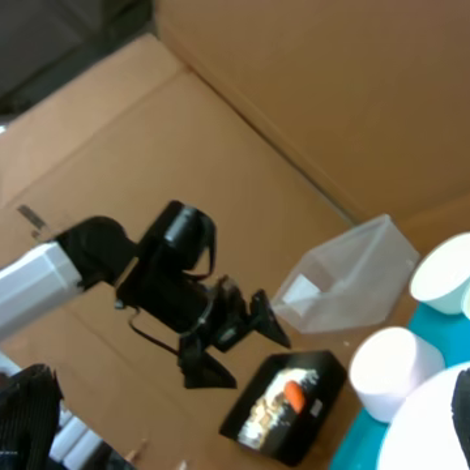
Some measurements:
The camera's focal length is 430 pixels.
Input: If the cup were knocked straight sideways toward the closer of the photo's left and right edges, which edge would it head for, left or right?
Output: right
Input: If I nudge the cup horizontally to decrease its separation from the gripper, does it move right or left?
Output: left
